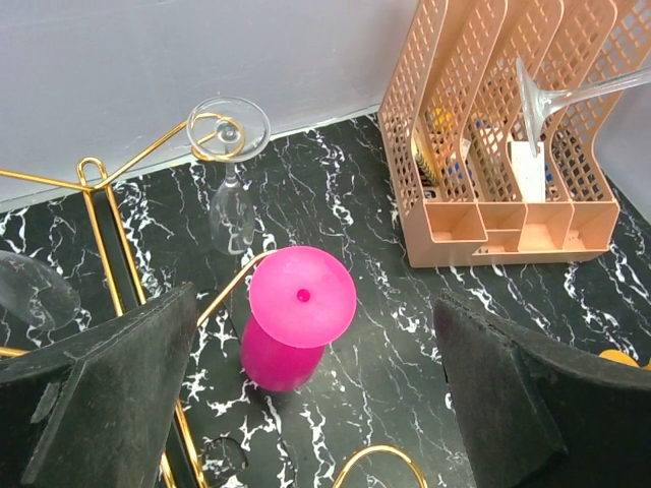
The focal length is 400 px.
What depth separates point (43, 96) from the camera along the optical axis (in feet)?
1.61

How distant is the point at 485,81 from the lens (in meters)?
0.68

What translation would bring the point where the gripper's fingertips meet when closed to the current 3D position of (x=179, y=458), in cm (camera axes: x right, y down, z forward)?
(-7.7, 10.1, 7.5)

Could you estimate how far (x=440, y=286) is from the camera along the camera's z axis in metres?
0.61

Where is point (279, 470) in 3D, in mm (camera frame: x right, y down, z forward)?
(-45, 257, 455)

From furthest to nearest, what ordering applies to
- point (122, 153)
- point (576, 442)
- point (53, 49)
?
point (122, 153)
point (53, 49)
point (576, 442)

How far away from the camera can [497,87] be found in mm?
649

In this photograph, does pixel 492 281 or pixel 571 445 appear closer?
pixel 571 445

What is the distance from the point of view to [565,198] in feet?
2.02

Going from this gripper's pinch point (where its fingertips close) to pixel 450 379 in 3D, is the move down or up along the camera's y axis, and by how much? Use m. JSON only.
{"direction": "down", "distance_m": 0.025}

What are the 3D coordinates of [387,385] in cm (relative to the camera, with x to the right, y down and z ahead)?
(9.2, 18.7, 53.3)

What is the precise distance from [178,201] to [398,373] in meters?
0.41

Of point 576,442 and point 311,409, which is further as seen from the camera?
point 311,409

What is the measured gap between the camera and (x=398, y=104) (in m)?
0.66

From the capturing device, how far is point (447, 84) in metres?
0.65

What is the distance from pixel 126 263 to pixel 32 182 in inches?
17.29

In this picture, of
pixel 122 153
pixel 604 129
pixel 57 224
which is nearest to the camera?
pixel 57 224

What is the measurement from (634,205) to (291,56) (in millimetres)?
691

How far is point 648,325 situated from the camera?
631 mm

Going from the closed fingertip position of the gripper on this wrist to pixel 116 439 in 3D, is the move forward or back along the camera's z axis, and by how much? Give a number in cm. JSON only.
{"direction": "back", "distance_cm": 5.8}

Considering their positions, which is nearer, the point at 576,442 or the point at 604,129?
the point at 576,442

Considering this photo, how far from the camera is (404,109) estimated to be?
0.64 metres

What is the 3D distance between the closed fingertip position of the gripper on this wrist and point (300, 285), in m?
0.13

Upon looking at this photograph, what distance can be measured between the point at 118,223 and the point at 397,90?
20.27 inches

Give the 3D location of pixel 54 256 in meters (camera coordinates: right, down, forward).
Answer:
(-0.366, 0.014, 0.547)

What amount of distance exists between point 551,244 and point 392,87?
37.0 cm

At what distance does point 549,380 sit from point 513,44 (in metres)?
0.68
